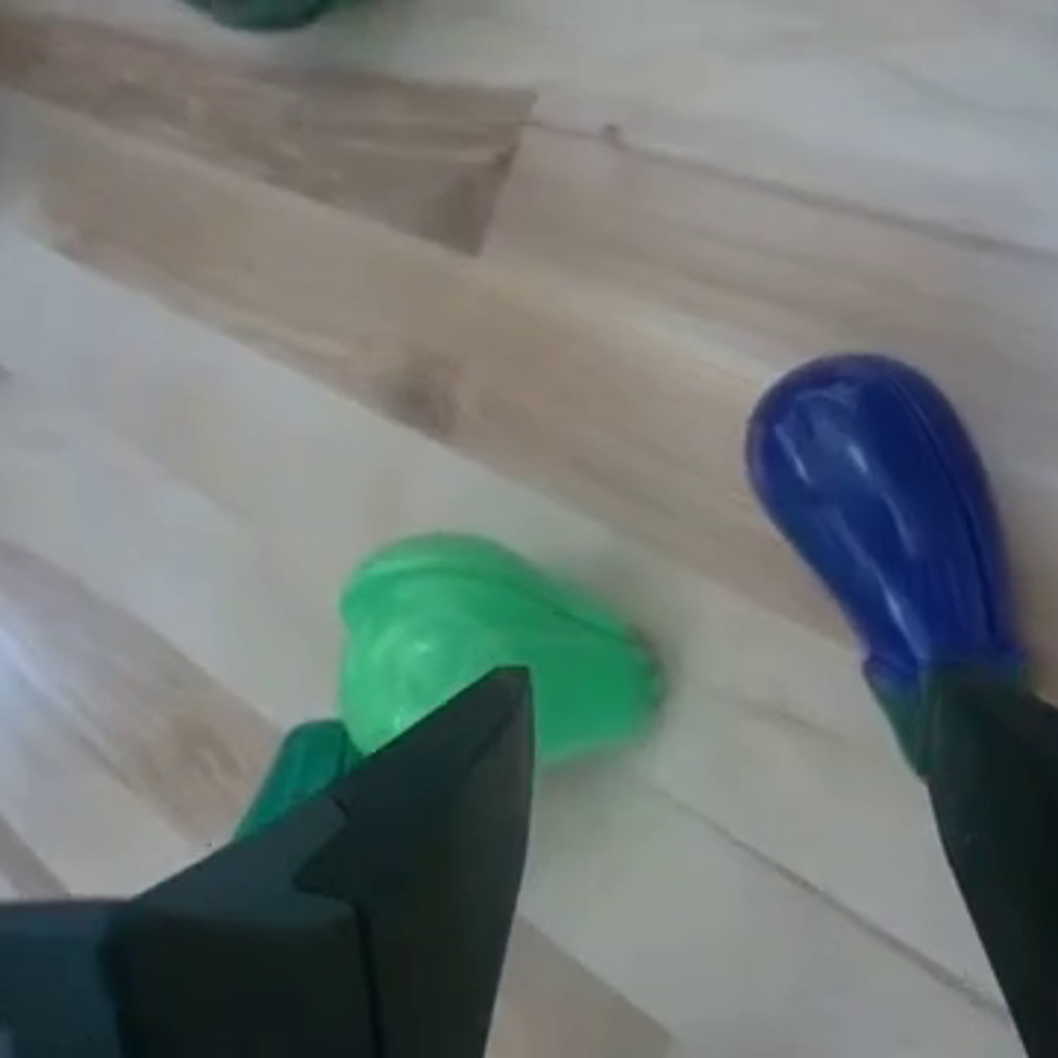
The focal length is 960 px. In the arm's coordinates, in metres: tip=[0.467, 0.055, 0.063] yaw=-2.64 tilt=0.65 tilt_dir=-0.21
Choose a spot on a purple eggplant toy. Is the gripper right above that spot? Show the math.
Purple eggplant toy: at (883, 545)
Going straight down, the gripper lands at: (859, 664)
Offset right in the picture ≈ 0.005 m
Offset up in the picture ≈ 0.019 m
Picture right, in the arm's axes = (cos(yaw), sin(yaw)) = (cos(-2.64), sin(-2.64)) = (-0.877, -0.481)
Picture up, in the arm's axes = (-sin(yaw), cos(yaw)) = (0.481, -0.877)
Move = offset right × picture right + offset up × picture up = 0.005 × (-0.877, -0.481) + 0.019 × (0.481, -0.877) = (0.005, -0.019) m
Target = tip + move = (0.467, 0.055) + (0.005, -0.019) = (0.472, 0.036) m
Length of the move = √(0.005² + (-0.019)²) = 0.01965 m
Lined up (within 0.02 m)? 0.01965 < 0.02, so yes
